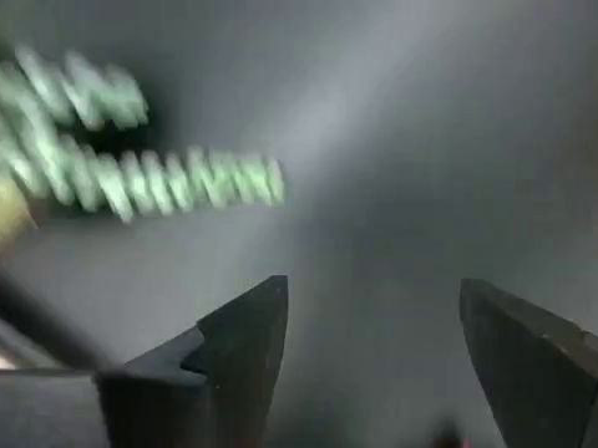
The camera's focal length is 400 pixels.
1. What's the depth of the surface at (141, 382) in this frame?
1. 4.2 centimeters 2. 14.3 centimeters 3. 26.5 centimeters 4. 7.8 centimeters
1.
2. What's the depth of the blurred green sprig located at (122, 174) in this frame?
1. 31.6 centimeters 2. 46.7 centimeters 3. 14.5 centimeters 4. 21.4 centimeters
4.
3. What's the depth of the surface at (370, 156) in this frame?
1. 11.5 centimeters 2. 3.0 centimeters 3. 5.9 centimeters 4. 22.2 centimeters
4.
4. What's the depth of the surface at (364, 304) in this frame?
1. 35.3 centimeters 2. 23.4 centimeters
2.
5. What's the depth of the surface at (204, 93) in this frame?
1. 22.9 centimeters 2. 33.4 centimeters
1.
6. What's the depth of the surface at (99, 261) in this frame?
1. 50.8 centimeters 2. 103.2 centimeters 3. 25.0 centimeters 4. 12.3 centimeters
3.
